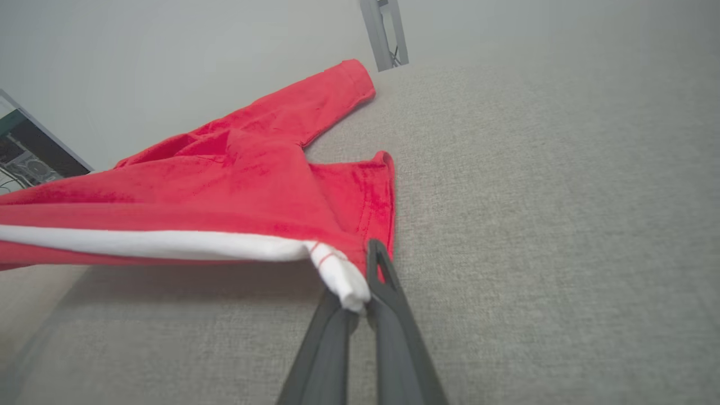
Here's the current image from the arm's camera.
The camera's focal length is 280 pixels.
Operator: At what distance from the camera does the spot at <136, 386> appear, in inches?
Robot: Roughly 5.8 inches
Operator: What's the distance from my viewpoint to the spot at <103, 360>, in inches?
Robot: Roughly 6.6 inches
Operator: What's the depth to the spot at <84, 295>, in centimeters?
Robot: Roughly 21.4 centimeters
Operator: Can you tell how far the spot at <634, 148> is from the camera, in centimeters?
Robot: Roughly 14.4 centimeters
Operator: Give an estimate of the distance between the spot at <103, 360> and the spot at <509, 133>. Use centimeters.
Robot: Roughly 29.7 centimeters
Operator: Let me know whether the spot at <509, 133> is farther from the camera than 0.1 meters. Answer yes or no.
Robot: Yes
